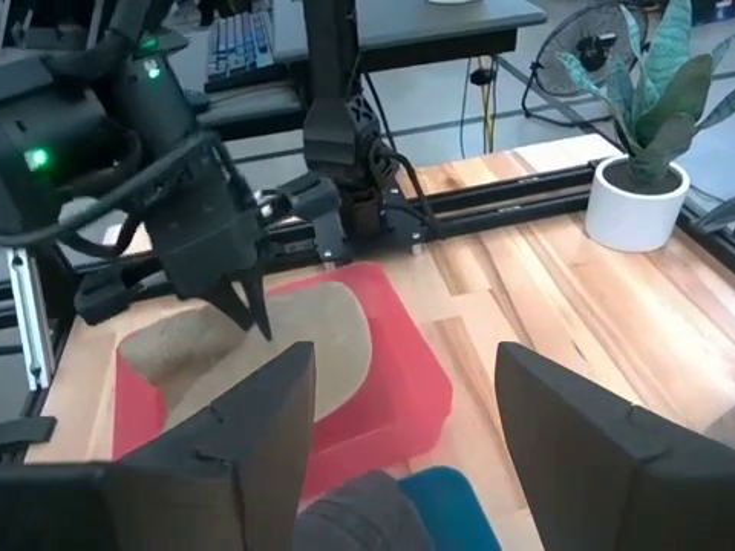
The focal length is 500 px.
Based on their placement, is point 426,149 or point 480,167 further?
point 426,149

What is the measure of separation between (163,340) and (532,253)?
0.41 metres

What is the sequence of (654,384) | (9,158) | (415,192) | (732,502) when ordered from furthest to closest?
(415,192) → (654,384) → (9,158) → (732,502)

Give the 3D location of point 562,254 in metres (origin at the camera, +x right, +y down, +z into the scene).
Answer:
(0.226, -0.024, 0.573)

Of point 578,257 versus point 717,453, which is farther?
point 578,257

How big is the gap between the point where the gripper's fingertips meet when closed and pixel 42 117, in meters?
0.22

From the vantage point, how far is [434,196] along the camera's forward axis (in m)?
0.66

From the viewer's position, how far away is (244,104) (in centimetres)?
85.8

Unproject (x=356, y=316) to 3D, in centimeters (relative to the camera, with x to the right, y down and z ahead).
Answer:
(-1.0, 3.4, 41.1)

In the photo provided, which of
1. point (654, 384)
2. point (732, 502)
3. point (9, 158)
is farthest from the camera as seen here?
point (654, 384)

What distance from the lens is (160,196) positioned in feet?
0.89

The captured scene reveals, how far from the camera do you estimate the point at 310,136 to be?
19.95 inches

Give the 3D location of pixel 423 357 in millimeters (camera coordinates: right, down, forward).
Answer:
(47, 69, 418)

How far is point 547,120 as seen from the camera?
267.1cm

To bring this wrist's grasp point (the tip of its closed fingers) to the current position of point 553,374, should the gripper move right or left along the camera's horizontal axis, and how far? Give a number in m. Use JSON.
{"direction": "right", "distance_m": 0.023}

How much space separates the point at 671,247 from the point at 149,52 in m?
0.56

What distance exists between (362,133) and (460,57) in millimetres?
454

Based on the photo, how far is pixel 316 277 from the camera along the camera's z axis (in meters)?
0.56

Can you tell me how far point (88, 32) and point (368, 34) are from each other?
2.179 ft

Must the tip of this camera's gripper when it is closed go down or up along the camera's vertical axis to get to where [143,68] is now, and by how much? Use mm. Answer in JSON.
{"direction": "up", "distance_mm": 128}

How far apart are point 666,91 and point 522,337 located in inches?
9.89

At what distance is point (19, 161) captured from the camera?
0.22 metres

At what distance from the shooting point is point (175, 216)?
279 mm

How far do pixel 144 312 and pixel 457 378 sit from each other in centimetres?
36.2

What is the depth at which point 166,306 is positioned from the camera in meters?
0.57

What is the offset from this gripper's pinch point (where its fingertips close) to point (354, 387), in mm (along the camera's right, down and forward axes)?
(-19, 65, 262)

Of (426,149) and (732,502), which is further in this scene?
(426,149)
